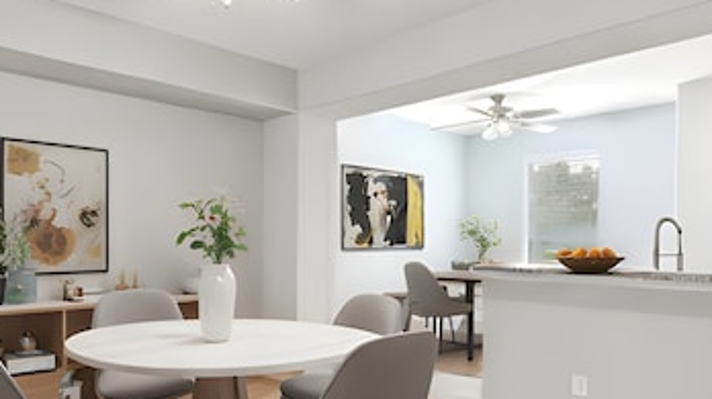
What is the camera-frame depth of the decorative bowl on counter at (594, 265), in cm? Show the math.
Edge pixels: (557, 259), (623, 259)
Real span parallel to the image plane ≈ 36.0 cm
Apparent span = 623 - 557 = 66 px
Focal length ≈ 590 px
Depth = focal length × real span / apparent span = 590 × 36.0 / 66 = 321.8 cm
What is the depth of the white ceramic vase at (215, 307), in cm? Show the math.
Edge pixels: (217, 263), (217, 342)
Real span parallel to the image plane ≈ 30.6 cm
Apparent span = 342 - 263 = 79 px
Depth = focal length × real span / apparent span = 590 × 30.6 / 79 = 228.5 cm
